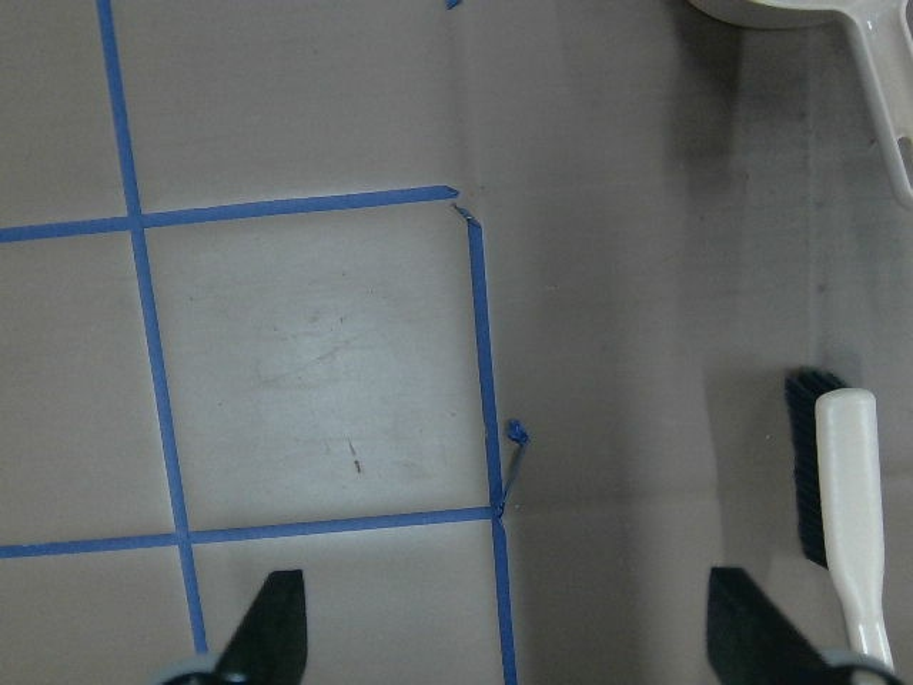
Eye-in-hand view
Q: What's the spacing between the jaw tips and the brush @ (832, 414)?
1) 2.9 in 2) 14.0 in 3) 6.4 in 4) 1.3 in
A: 2
